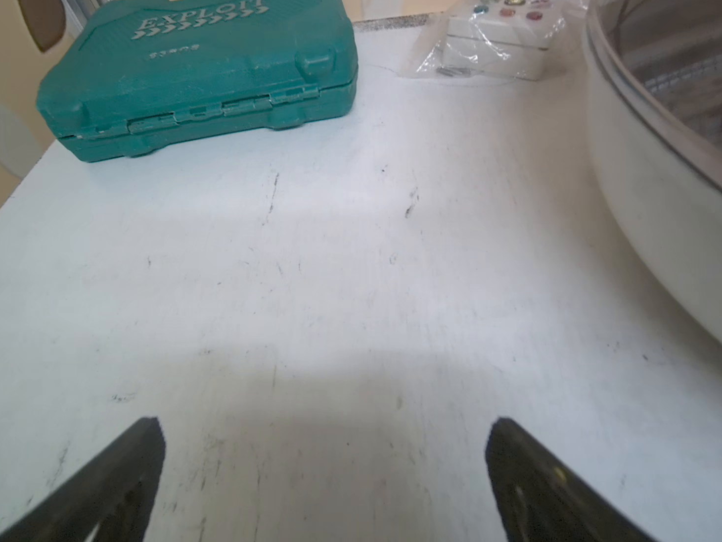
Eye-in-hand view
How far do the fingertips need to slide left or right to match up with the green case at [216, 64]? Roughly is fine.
8 centimeters to the left.
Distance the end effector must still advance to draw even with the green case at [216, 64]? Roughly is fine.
Around 20 centimeters.
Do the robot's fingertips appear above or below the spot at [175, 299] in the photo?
Below.
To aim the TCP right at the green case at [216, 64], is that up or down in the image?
Up.
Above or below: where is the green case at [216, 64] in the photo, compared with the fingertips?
Above.
